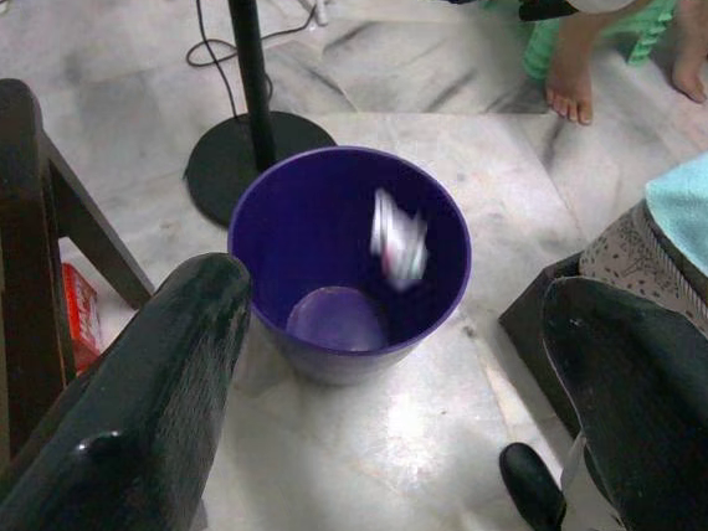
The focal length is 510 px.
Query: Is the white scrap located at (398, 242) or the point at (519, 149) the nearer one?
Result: the white scrap located at (398, 242)
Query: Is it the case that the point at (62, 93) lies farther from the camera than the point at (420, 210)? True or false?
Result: true
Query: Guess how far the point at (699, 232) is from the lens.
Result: 0.512 m
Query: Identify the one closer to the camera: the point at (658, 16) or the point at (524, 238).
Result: the point at (524, 238)
